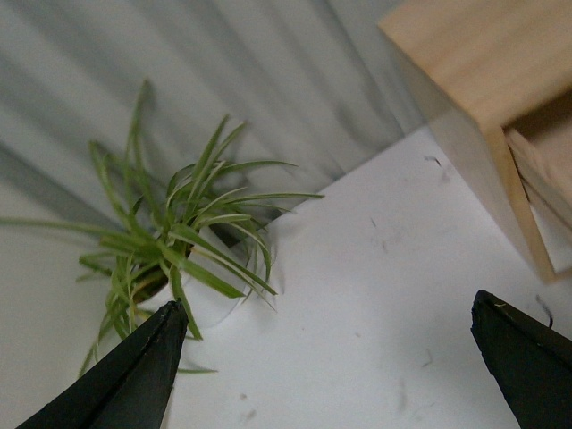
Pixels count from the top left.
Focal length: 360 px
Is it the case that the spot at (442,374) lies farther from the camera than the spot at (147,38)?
Nope.
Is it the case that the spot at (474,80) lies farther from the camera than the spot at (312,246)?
Nope.
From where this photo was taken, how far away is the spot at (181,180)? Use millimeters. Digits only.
574
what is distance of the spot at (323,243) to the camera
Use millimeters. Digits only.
546
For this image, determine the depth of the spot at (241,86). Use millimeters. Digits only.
501
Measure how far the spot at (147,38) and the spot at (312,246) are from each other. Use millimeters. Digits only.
365
